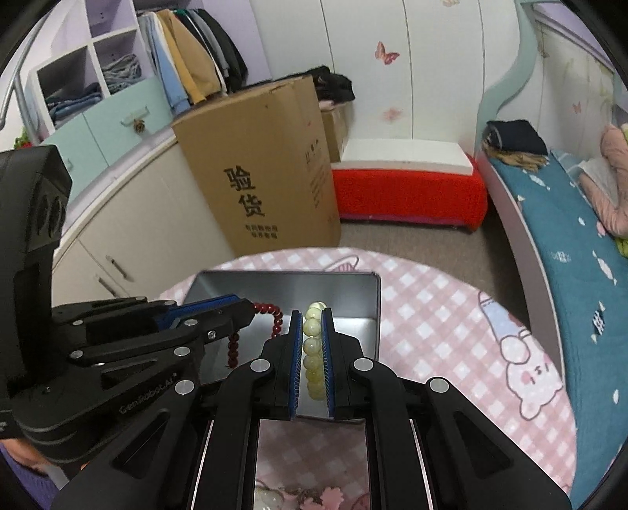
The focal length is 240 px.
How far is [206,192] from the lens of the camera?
0.893 meters

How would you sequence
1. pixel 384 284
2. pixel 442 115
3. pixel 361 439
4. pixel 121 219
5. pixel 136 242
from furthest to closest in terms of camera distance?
1. pixel 442 115
2. pixel 136 242
3. pixel 121 219
4. pixel 384 284
5. pixel 361 439

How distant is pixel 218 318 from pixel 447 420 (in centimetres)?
11.9

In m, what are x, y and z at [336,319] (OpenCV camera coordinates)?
(0.024, 0.052, 0.209)

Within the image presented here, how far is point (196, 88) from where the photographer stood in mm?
707

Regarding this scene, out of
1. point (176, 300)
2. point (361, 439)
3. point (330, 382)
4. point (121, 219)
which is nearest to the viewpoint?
point (330, 382)

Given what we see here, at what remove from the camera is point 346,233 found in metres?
1.315

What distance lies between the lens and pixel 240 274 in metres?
0.181

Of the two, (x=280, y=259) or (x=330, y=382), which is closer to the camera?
(x=330, y=382)

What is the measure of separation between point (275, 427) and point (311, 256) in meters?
0.177

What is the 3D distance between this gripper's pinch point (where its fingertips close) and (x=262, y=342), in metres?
0.098

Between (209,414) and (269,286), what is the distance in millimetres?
127

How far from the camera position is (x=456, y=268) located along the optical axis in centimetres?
101.0

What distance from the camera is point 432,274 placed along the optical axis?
218 mm

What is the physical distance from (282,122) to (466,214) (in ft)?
3.205

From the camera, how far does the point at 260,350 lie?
0.204m

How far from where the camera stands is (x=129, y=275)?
0.634 meters

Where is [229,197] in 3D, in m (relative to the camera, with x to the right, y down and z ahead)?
(-0.310, -0.247, 0.881)

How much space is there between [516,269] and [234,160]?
136.6cm

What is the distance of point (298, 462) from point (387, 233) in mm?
1237

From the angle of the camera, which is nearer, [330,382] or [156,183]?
[330,382]

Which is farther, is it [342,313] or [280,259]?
[280,259]

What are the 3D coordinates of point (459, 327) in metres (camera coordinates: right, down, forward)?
(0.130, 0.058, 0.177)

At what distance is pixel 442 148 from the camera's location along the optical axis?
1038mm

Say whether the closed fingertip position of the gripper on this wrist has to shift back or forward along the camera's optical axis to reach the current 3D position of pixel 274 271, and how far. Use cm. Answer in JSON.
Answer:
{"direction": "forward", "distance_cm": 4.3}

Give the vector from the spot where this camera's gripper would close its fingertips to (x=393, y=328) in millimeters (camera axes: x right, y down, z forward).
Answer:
(71, 21, 64)

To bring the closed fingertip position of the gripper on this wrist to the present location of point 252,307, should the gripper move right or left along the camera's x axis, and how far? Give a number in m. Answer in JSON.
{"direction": "left", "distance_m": 0.038}
